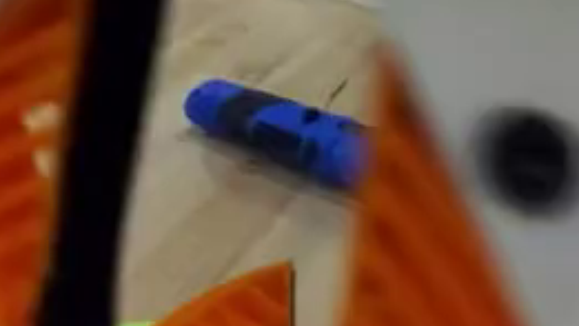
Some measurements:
In this image, is the blue screwdriver seen at (278, 131) over 900 millimeters away from the camera? -> Nope.
Quick one: depth of the surface at (45, 129) (mm)? Tell me briefly. -> The surface at (45, 129) sits about 107 millimeters away.
Can you estimate how far the blue screwdriver seen at (278, 131) is from the surface at (220, 200) (mm)? Tell me briefly. -> roughly 63 millimeters
what depth is the surface at (205, 178) at
Measure in mm. Tell me briefly. -> It's roughly 542 millimeters from the lens.
What's the distance to the surface at (220, 200) from the camera position (mm)? Tell me briefly. -> About 520 millimeters from the camera.
